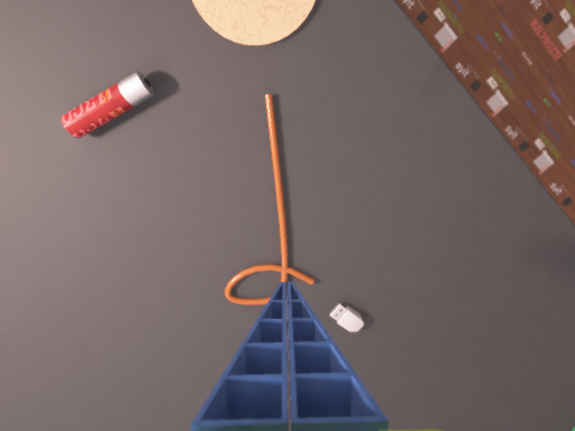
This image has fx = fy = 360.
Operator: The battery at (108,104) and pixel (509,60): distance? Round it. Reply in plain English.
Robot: The straight-line distance between the battery at (108,104) and pixel (509,60) is 123 cm.
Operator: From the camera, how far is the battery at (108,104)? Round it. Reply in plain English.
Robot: The image puts the battery at (108,104) at a depth of 25 cm.
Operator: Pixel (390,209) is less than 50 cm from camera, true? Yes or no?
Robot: yes
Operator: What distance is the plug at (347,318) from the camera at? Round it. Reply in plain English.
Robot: The camera's distance to the plug at (347,318) comes out to 32 cm.
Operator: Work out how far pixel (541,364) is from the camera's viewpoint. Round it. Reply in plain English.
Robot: Judging by eye, pixel (541,364) is 35 cm from the camera.
